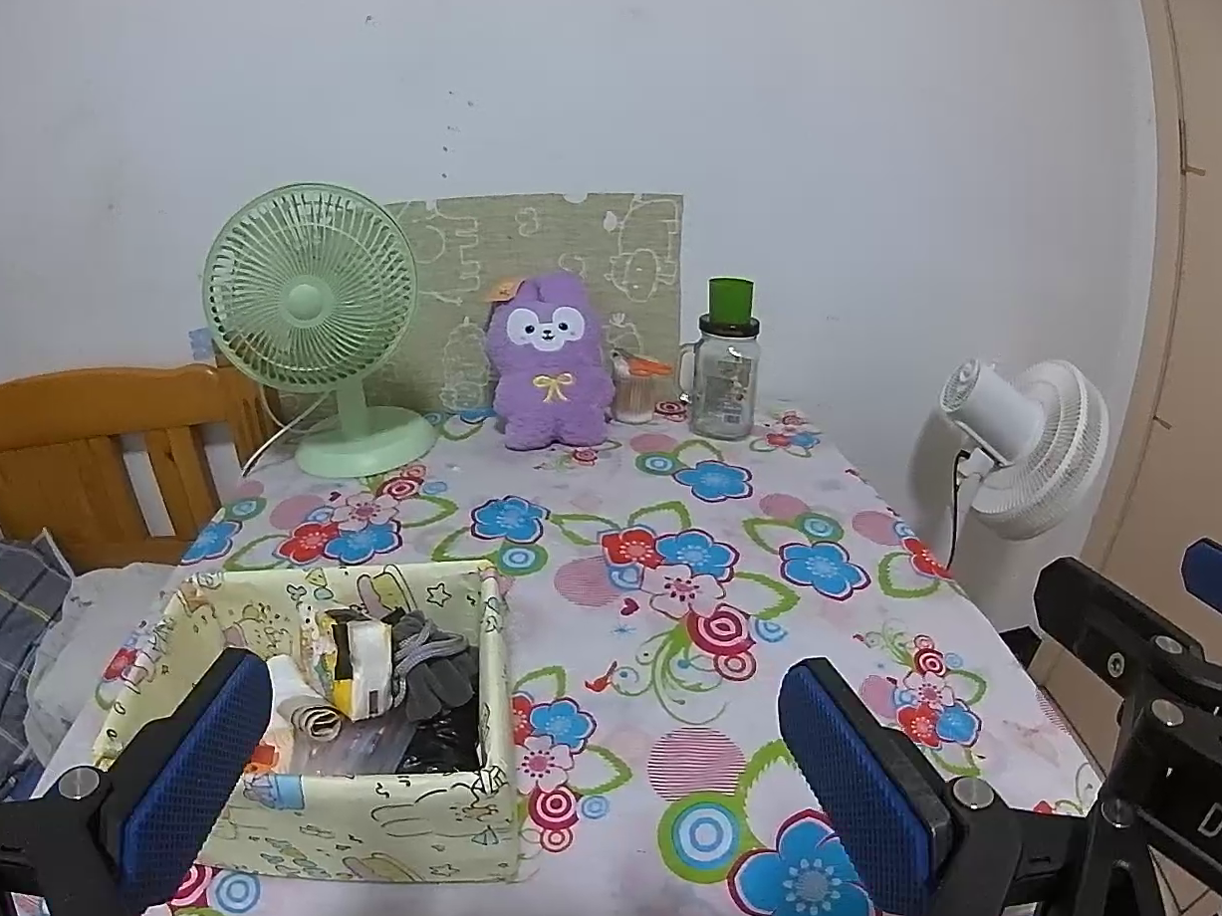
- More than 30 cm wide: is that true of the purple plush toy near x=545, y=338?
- No.
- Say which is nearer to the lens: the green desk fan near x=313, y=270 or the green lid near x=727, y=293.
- The green desk fan.
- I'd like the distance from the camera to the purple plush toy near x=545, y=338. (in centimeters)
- 70.3 cm.
